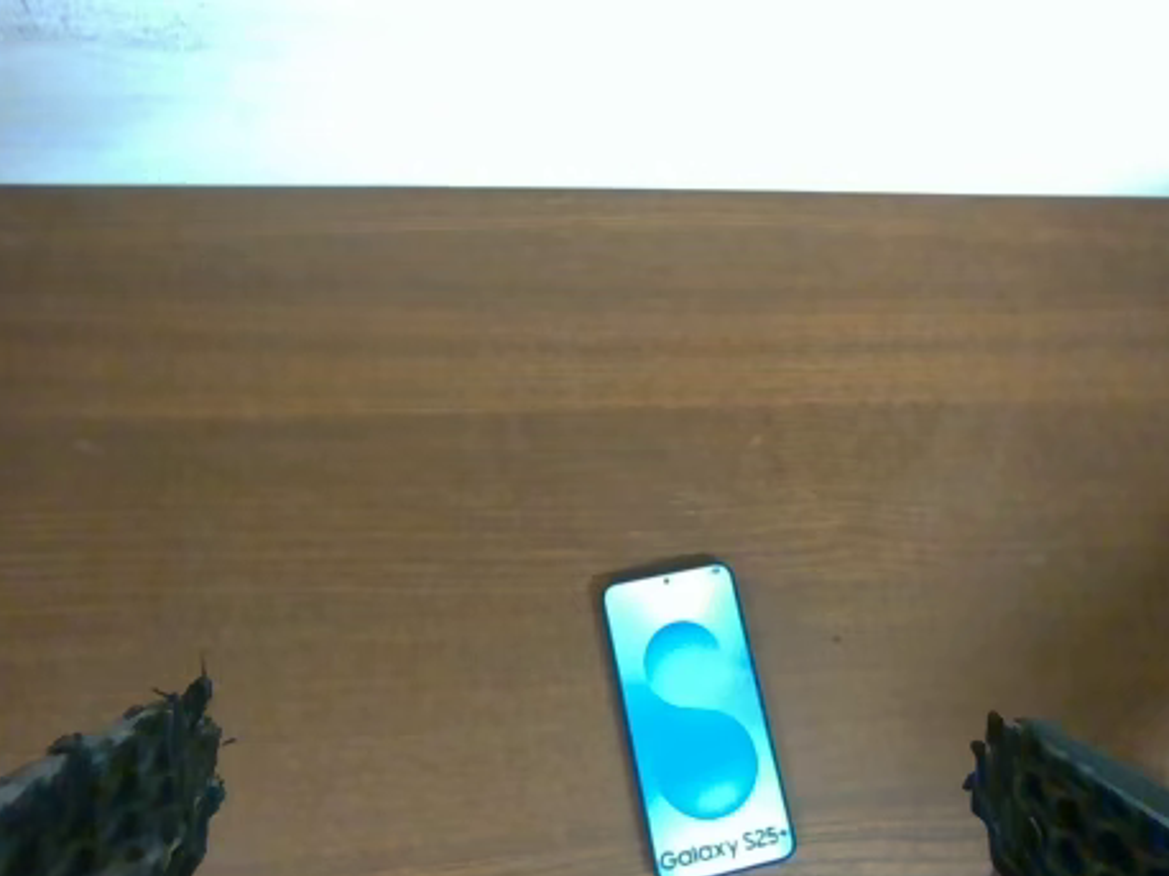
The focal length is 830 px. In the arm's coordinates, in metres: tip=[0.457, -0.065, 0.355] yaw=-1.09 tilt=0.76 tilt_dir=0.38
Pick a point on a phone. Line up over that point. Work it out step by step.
Phone: pixel (677, 637)
Going straight down, the gripper lands at: (541, 724)
Offset right in the image ≈ 0.072 m
Offset up in the image ≈ 0.047 m
Image right, in the arm's axes = (cos(yaw), sin(yaw)) = (cos(-1.09), sin(-1.09)) = (0.462, -0.887)
Image up, in the arm's axes = (-sin(yaw), cos(yaw)) = (0.887, 0.462)
Move = offset right × image right + offset up × image up = 0.072 × (0.462, -0.887) + 0.047 × (0.887, 0.462) = (0.075, -0.042) m
Goal = tip + move = (0.457, -0.065) + (0.075, -0.042) = (0.532, -0.107) m
Length of the move = √(0.075² + (-0.042)²) = 0.086 m
Lined up before the move (within 0.02 m)? 0.086 ≥ 0.02, so no
